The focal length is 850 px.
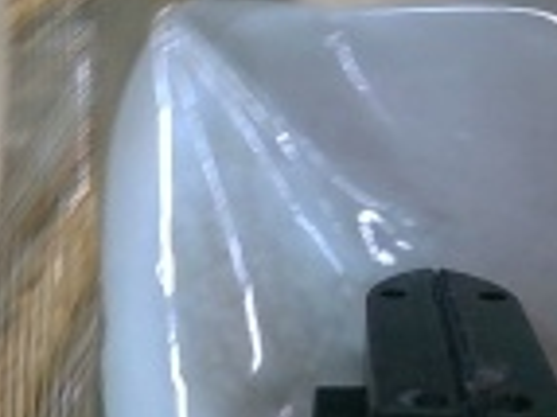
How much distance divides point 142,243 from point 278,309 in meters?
0.021

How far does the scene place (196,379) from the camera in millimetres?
111

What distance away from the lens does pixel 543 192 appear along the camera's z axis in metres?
0.122

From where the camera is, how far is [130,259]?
12.0cm

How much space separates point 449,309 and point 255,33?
2.33 inches

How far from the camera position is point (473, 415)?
7.4 centimetres

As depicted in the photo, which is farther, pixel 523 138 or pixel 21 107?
pixel 21 107

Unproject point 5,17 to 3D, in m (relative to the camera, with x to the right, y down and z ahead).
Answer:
(-0.048, -0.034, 0.159)

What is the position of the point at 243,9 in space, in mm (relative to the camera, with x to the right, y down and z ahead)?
(-5, -31, 139)

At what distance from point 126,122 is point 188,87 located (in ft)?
0.039

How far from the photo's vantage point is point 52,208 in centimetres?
13.2

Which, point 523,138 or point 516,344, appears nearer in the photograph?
point 516,344

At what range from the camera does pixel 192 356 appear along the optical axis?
0.112 meters

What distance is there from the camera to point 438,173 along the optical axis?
12.4 cm

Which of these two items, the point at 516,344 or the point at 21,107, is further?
the point at 21,107

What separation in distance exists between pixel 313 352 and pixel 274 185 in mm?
25

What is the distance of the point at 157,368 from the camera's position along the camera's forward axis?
4.42 inches

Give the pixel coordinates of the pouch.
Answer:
[461, 181]
